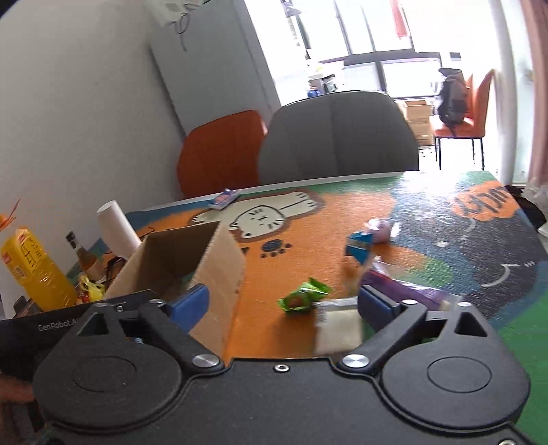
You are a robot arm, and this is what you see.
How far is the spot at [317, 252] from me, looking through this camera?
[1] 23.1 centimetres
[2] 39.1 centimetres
2
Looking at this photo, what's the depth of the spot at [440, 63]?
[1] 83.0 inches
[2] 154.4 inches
1
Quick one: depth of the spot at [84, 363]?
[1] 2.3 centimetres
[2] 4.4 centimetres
2
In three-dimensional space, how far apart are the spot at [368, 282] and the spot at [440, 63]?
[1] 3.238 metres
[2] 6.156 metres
1
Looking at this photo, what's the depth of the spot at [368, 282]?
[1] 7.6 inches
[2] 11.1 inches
2
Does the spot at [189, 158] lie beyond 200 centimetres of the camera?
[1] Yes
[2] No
2
